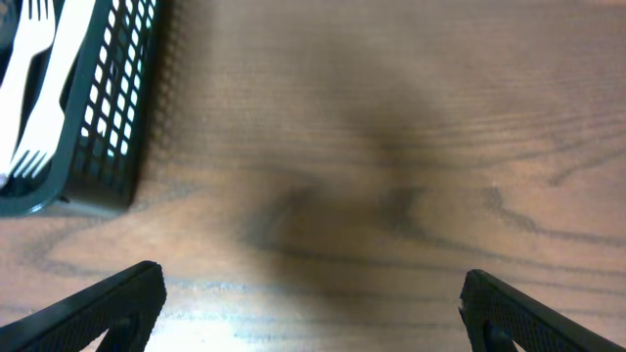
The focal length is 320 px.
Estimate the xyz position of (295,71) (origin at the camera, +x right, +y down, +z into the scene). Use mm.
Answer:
(-11, -82, 254)

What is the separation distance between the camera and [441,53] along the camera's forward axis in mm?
267

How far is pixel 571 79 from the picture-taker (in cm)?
26.7

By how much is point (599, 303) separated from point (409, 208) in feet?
0.456

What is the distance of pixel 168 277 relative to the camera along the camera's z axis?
20.2 centimetres

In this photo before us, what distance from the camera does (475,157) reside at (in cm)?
23.9

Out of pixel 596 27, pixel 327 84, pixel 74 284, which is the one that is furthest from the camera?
pixel 596 27

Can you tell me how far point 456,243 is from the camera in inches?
8.60

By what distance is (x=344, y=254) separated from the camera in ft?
0.696

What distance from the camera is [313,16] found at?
272mm

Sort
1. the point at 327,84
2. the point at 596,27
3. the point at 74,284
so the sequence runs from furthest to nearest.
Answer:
the point at 596,27 → the point at 327,84 → the point at 74,284

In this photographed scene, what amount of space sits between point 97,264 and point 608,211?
359 millimetres

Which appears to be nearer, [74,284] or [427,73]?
[74,284]

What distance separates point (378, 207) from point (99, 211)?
6.92 inches

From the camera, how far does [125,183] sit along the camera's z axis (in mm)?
206

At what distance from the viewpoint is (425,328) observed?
0.658 ft

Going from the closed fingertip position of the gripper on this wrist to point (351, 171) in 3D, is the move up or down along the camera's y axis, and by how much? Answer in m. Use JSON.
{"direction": "up", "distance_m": 0.037}

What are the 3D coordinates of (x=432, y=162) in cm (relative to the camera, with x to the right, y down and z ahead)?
(9.1, -0.9, 23.6)

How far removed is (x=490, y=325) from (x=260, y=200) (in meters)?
0.163

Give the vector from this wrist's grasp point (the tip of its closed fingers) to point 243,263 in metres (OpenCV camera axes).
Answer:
(-0.044, 0.023, 0.112)

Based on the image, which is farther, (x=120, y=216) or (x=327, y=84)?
(x=327, y=84)

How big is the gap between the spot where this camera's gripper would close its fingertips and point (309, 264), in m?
0.117

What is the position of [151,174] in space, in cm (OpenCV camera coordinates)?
(-11.2, 0.0, 22.2)

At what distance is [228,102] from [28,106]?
13.8 cm

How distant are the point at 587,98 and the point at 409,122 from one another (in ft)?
0.514

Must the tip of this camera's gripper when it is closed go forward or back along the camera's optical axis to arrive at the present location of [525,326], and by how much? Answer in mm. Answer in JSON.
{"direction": "back", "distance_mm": 28}

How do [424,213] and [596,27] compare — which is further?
[596,27]
